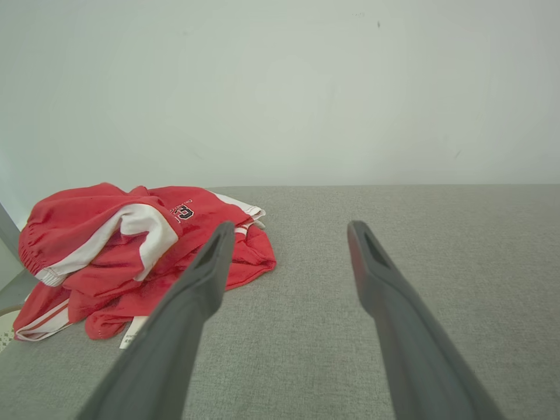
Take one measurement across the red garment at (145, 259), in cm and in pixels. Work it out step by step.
Physical size ≈ 24.8 cm
Edge pixels: (23, 263), (273, 255)
Size in pixels = sqrt((273 - 23)^2 + (263 - 255)^2) = 250 px
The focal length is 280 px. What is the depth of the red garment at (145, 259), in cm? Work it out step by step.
Depth = focal length * physical size / size in pixels = 280 * 24.8 / 250 = 27.8 cm
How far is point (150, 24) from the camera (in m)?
0.526
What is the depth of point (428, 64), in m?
0.510
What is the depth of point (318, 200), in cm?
43.9
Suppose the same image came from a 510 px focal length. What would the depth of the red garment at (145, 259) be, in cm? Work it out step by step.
Depth = focal length * physical size / size in pixels = 510 * 24.8 / 250 = 50.6 cm
